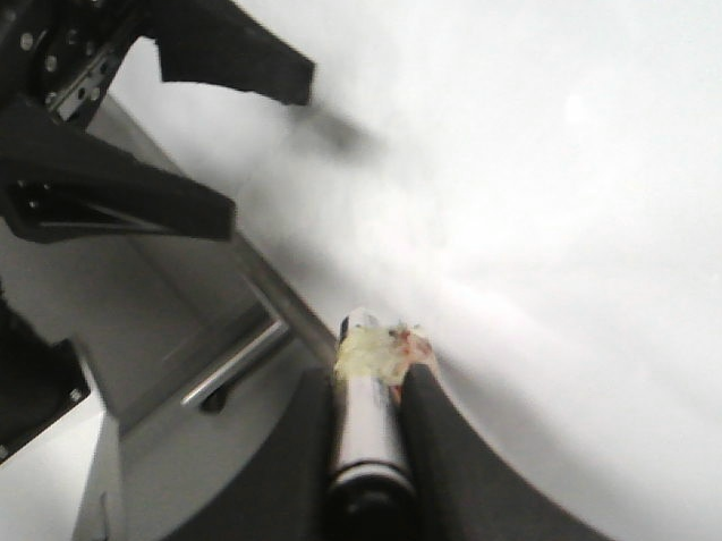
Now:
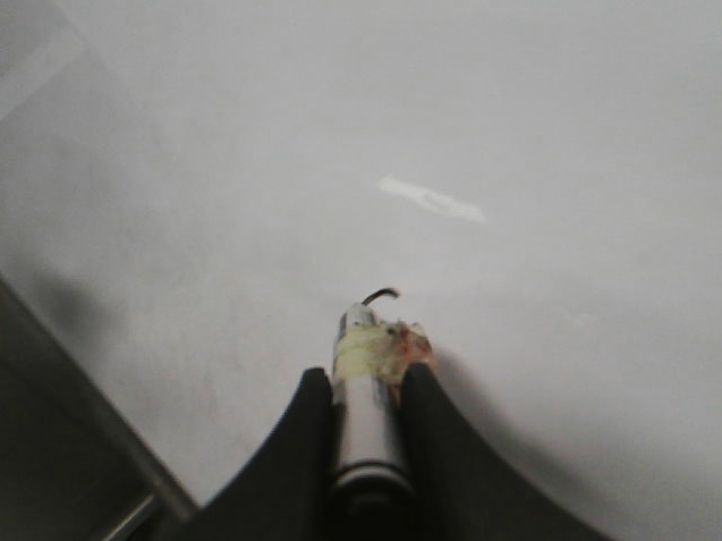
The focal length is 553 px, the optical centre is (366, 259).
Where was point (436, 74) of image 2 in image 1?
out of view
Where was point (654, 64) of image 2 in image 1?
out of view
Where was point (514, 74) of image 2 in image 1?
out of view
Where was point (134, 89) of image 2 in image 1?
out of view
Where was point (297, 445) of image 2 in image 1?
on the gripper
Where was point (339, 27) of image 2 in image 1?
out of view
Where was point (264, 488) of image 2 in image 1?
on the gripper
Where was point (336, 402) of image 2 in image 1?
on the gripper
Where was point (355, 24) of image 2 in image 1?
out of view
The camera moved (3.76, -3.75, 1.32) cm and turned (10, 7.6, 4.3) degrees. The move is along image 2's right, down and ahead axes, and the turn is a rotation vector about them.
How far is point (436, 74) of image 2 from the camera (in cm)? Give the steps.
Same point in image 1: out of view, so can't triangulate
Depth by eye ≈ 20.9 cm
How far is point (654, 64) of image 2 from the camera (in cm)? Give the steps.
Same point in image 1: out of view, so can't triangulate
Depth by eye ≈ 16.8 cm
